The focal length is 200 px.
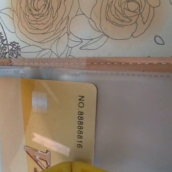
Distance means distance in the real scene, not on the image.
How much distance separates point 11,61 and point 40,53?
0.019m

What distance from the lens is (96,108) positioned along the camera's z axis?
0.094m

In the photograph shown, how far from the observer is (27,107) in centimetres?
10.6

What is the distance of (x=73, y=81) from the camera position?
0.314 feet

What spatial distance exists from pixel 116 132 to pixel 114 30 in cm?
4.6

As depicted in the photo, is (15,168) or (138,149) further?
(15,168)

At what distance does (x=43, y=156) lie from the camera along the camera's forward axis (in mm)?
107

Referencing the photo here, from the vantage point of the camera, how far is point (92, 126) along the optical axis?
9.5 centimetres

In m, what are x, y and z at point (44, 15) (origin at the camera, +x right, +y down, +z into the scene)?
(-0.021, -0.036, 0.100)

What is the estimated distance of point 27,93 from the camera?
10.5 centimetres

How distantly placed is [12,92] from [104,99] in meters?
0.053

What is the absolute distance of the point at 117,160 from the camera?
0.308 ft

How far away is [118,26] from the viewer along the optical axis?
8.9 cm

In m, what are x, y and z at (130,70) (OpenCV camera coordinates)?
(0.019, -0.007, 0.088)

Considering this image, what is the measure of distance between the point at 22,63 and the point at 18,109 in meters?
0.026

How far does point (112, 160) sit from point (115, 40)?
0.056m

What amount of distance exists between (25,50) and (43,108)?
34mm

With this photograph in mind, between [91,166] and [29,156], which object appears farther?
[29,156]

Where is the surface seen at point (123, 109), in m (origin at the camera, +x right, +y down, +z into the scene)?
(0.017, 0.011, 0.090)

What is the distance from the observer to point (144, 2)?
85 mm
